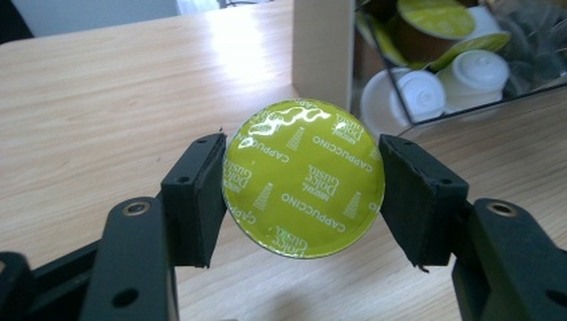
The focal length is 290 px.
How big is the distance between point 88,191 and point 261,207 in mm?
204

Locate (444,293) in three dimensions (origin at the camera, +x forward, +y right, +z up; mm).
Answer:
(176, 98, -81)

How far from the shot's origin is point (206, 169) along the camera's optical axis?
0.077m

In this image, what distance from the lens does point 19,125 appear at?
10.90 inches

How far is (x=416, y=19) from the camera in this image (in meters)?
0.187

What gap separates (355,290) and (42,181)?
253 millimetres

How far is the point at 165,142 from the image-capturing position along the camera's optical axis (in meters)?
0.261

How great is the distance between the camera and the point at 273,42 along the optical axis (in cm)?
38.1

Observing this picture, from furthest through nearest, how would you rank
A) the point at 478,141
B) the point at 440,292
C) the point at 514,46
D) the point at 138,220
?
the point at 478,141 → the point at 514,46 → the point at 440,292 → the point at 138,220

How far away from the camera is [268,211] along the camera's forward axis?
8.3 centimetres

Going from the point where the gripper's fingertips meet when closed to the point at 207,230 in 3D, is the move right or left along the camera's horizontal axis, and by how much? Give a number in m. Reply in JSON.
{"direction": "left", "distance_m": 0.025}

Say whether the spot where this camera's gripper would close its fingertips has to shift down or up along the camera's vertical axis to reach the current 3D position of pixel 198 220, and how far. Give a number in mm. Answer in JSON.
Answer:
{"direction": "down", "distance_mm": 19}

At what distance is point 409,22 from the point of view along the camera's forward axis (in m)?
0.187

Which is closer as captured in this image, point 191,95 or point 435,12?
point 435,12

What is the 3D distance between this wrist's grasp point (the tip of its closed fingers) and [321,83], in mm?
156

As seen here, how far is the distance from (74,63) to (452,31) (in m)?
0.401

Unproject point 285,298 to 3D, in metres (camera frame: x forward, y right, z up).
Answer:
(0.174, 0.001, -0.083)

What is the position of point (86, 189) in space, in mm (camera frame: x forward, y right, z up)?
(227, -155, -22)

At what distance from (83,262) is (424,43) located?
8.44 inches

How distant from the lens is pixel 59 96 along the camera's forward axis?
306mm

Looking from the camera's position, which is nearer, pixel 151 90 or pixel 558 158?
pixel 558 158

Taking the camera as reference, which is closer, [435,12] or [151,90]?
[435,12]

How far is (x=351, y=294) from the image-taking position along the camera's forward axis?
0.176 m

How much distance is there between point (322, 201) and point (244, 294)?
0.395 ft

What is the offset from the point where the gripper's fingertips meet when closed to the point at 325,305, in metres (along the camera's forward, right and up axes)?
(0.064, 0.020, -0.091)

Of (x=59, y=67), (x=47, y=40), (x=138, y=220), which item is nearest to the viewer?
(x=138, y=220)

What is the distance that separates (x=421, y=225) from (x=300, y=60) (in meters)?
0.238
